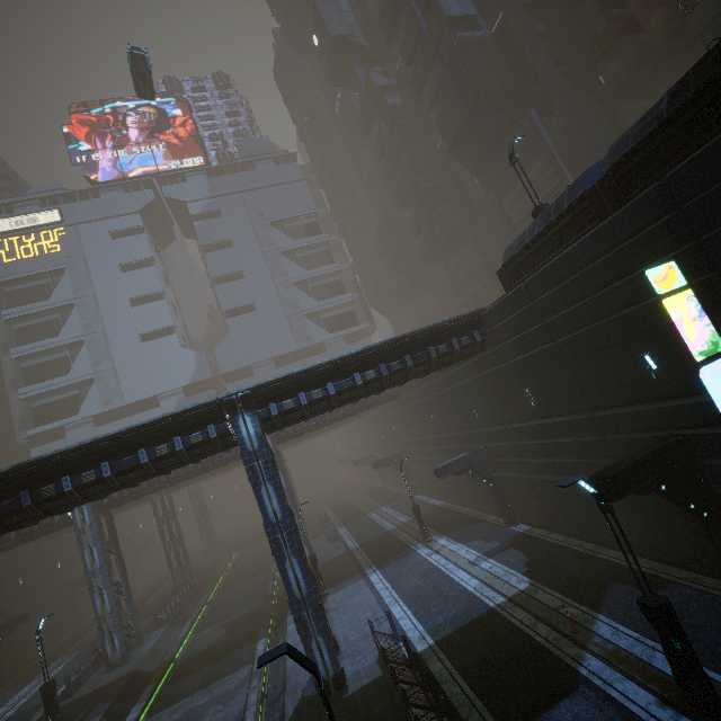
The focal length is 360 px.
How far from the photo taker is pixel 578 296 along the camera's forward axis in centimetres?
1309

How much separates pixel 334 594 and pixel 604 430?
18.2m

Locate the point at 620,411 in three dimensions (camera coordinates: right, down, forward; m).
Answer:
(9.39, 1.85, 13.04)

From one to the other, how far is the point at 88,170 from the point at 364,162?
148 ft

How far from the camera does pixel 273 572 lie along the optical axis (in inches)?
1302

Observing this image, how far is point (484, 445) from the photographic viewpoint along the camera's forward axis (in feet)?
74.4

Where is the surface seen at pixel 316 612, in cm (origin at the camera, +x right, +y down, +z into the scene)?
(-174, 984, 1409)

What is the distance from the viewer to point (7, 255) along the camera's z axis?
175ft

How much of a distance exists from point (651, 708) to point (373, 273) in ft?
197

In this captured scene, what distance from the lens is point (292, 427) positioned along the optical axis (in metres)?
30.2

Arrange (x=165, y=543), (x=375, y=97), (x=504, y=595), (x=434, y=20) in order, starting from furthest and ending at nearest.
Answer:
1. (x=375, y=97)
2. (x=165, y=543)
3. (x=434, y=20)
4. (x=504, y=595)

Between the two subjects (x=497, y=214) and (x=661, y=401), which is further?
(x=497, y=214)

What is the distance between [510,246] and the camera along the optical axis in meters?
16.7

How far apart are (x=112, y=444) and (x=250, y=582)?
1115 inches

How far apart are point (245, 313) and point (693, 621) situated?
57.3 meters

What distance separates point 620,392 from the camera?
1301cm

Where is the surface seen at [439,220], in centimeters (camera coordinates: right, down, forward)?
(862, -1522, 3912)

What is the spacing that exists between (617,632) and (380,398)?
2273 centimetres

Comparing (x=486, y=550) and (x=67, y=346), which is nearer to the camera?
(x=486, y=550)

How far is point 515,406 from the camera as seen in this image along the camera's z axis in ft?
61.9

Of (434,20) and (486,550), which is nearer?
(486,550)

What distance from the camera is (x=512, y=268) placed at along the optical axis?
1647 cm

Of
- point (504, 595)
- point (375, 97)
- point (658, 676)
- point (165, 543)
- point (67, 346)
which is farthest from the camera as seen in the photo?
point (67, 346)
